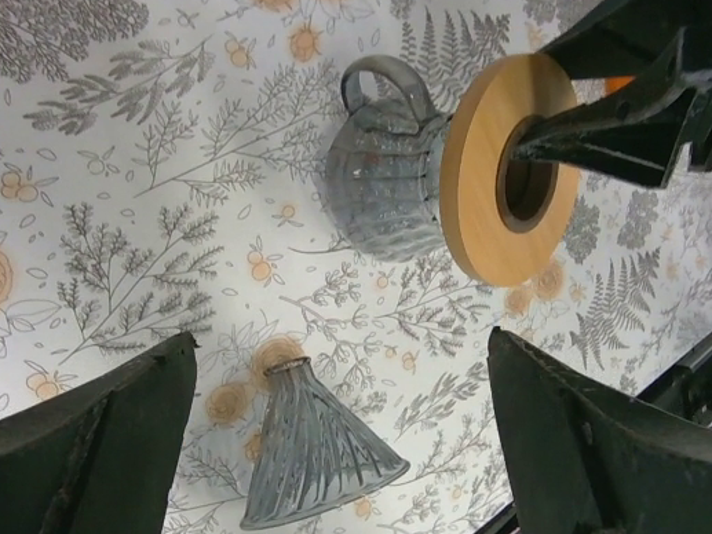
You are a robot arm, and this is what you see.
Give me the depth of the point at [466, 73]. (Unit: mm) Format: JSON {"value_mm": 414}
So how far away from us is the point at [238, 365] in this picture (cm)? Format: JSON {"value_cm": 34.5}
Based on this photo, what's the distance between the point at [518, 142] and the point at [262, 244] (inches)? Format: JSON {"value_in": 6.5}
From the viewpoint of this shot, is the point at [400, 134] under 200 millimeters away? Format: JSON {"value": false}
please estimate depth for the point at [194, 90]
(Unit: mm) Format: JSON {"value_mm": 314}
